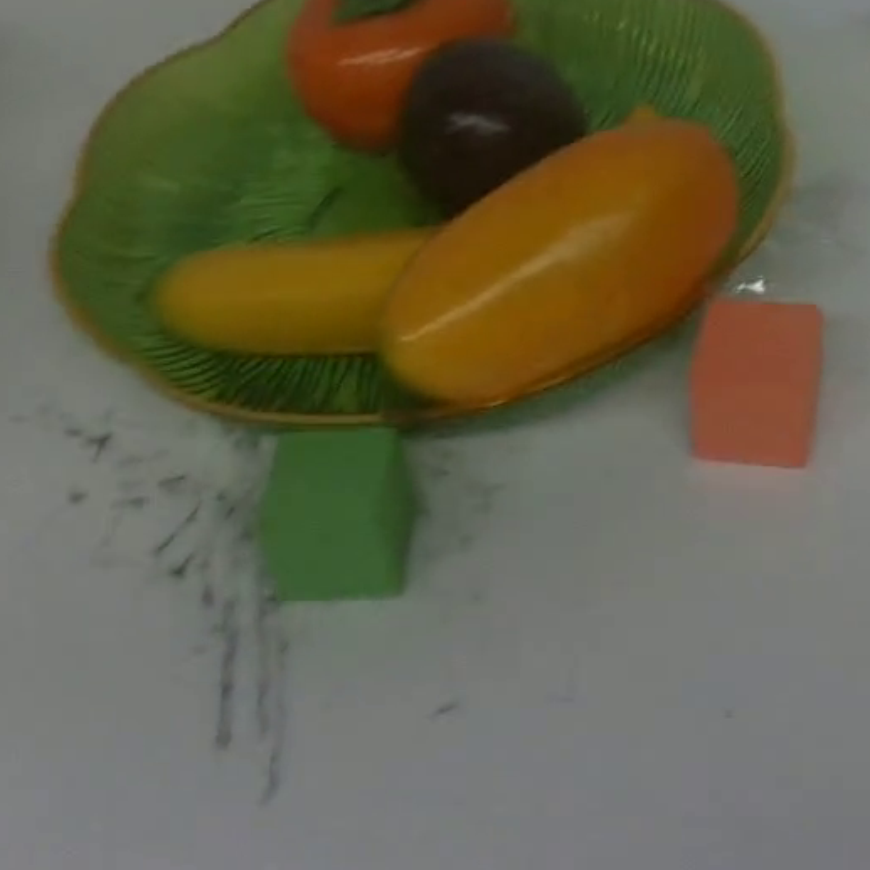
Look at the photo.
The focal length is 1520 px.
In this image, the depth of the mango at pixel (574, 261) is roughly 16.6in.
The maximum extent of the mango at pixel (574, 261) is roughly 4.6in.
The estimated width of the mango at pixel (574, 261) is 2.3in.
The camera sees the plate at a depth of 21.9in.
